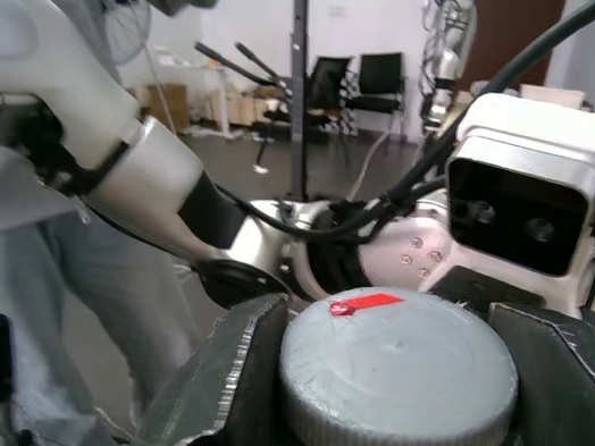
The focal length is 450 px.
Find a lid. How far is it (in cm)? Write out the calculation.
Pixel: (397, 380)
Opposite edges: (283, 382), (516, 382)
Apparent size = 516 - 283 = 233 px
True size: about 4.1 cm
Distance = focal length * true size / apparent size = 450 * 4.1 / 233 = 7.9 cm
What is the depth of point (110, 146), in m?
0.240
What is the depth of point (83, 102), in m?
0.226
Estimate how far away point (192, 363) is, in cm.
6.9
